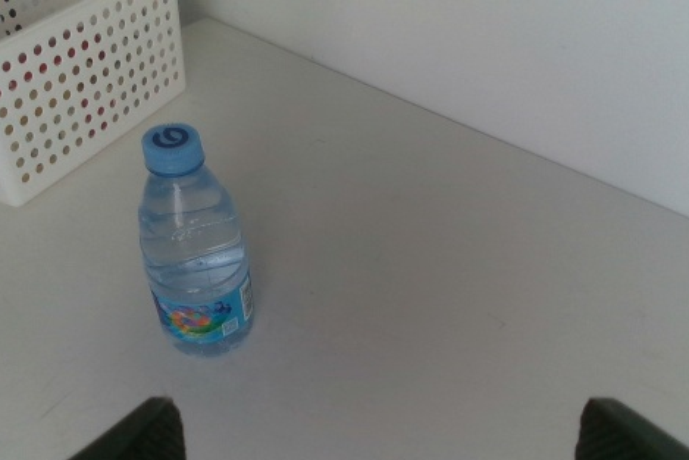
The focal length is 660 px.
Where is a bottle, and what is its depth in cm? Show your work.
Position in the image: (191, 232)
Edges: (141, 249), (239, 231)
Size in pixels = √((239 − 141)² + (249 − 231)²) = 100 px
True size ≈ 5.9 cm
Distance = focal length × true size / size in pixels = 660 × 5.9 / 100 = 38.9 cm
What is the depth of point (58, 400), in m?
0.431
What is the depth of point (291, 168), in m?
0.633
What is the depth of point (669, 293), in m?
0.518
